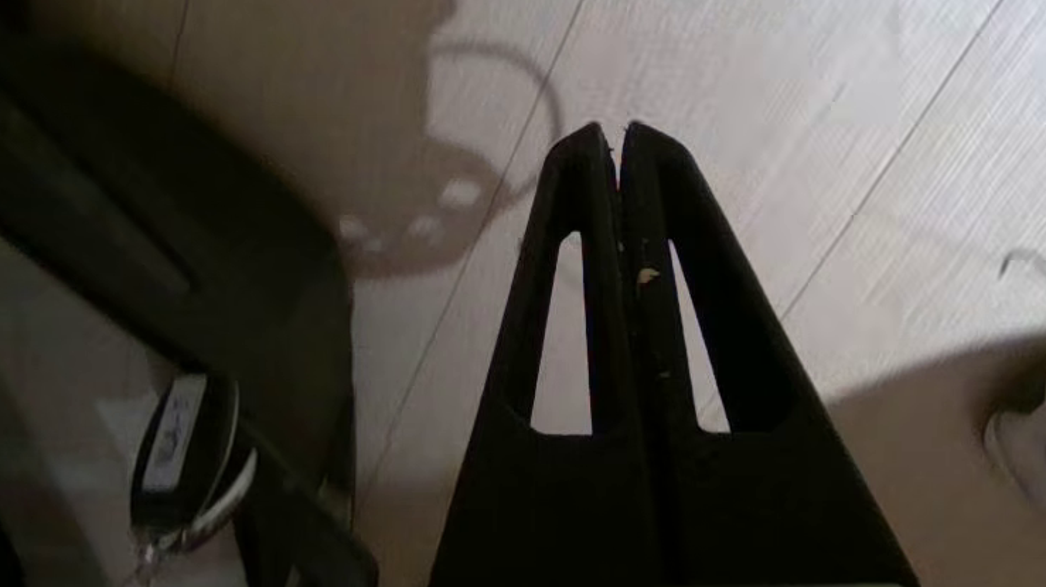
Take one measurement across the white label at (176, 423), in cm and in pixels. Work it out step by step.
Actual size ≈ 3.9 cm
Endpoints: (157, 491), (190, 375)
Size in pixels = √((190 − 157)² + (491 − 375)²) = 121 px
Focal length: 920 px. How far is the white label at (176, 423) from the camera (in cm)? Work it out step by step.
Depth = focal length × actual size ÷ size in pixels = 920 × 3.9 ÷ 121 = 29.7 cm
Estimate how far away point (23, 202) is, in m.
0.306
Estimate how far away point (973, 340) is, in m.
0.612
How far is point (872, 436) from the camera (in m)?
0.663
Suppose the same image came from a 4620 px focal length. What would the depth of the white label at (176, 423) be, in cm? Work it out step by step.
Depth = focal length × actual size ÷ size in pixels = 4620 × 3.9 ÷ 121 = 148.9 cm
